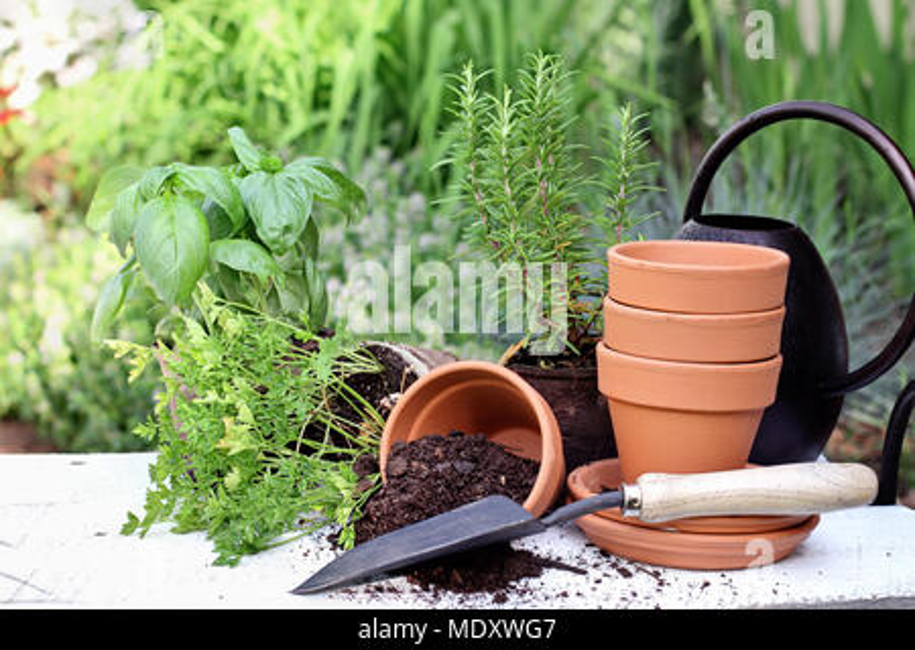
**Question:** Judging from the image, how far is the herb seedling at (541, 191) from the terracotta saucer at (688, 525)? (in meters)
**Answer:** I'd say 0.209 m.

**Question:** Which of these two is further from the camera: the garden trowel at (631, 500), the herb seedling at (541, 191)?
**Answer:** The herb seedling, by depth.

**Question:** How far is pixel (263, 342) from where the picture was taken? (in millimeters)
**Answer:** The camera is 854 mm from pixel (263, 342).

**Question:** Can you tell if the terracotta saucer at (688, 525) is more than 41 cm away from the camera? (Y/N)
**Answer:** Y

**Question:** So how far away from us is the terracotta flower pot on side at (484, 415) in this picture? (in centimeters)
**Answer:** That's 88.1 cm.

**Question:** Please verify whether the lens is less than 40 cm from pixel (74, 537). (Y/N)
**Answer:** N

